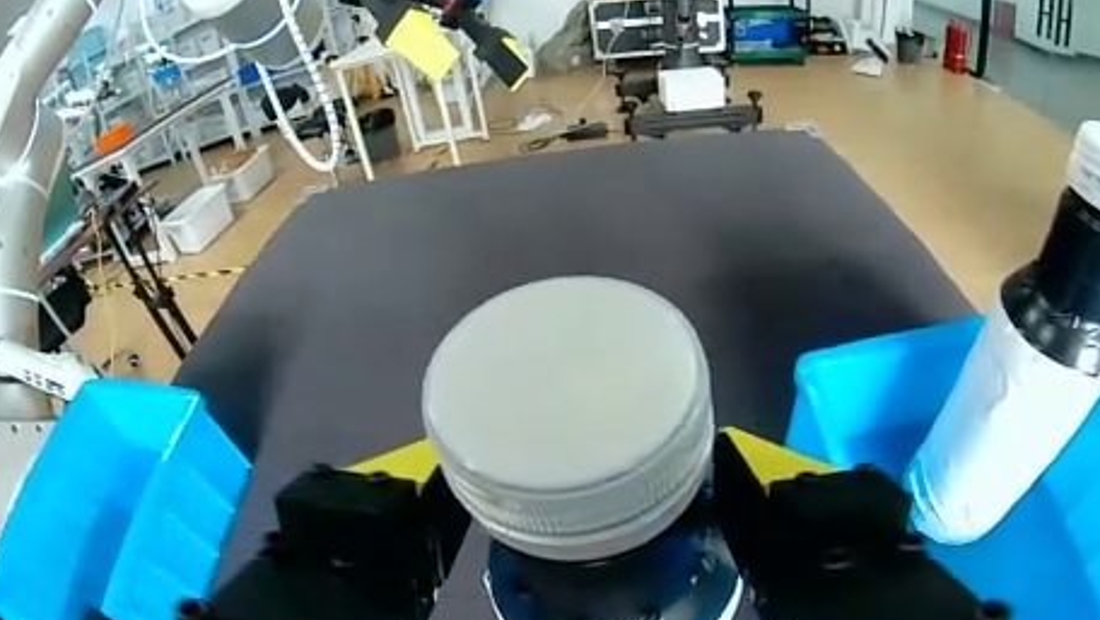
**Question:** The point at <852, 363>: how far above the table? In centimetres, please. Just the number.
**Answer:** 6.5

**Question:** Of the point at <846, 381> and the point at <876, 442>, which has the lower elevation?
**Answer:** point at <876, 442>

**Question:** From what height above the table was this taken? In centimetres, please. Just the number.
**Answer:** 24.3

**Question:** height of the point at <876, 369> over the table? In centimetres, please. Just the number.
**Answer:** 5.7

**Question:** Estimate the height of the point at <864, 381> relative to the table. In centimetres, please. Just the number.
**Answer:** 5.0

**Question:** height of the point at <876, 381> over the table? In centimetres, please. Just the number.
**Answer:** 4.8

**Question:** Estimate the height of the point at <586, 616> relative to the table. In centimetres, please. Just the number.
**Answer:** 14.4

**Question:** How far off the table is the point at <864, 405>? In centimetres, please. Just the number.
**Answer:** 3.0

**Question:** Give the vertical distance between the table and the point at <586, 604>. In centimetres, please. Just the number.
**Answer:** 14.8

